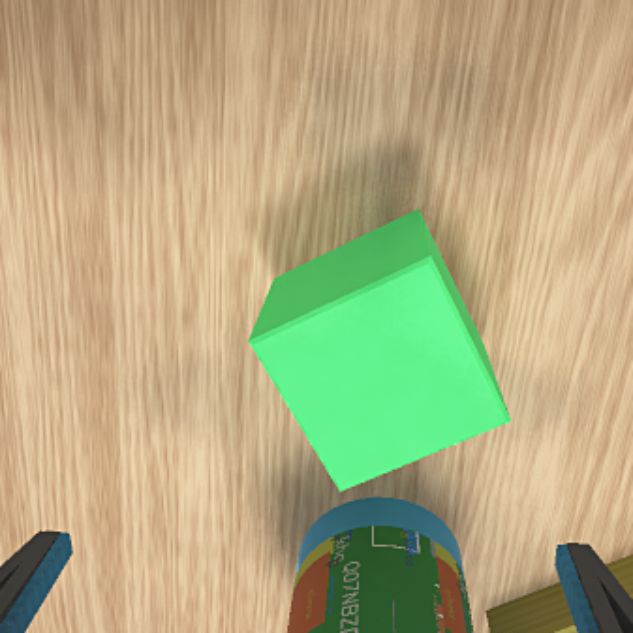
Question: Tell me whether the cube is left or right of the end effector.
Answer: With respect to the fingers, the cube is located on the right.

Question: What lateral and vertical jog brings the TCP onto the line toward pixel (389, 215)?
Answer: Aiming the tool tip at pixel (389, 215) without moving forward requires 1.4 cm to the right and 3.1 cm up.

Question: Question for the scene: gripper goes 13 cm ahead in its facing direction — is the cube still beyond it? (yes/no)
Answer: no

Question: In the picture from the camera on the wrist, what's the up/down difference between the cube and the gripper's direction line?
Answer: In the wrist view, the vertical jog that puts the tool tip in line with the cube is 0.9 cm up.

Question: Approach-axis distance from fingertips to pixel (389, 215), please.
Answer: Looking down the gripper's axis, the fingertips are behind pixel (389, 215) by 10.6 cm.

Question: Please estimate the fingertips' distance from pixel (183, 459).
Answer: The separation between the fingertips and pixel (183, 459) measures 13.1 cm.

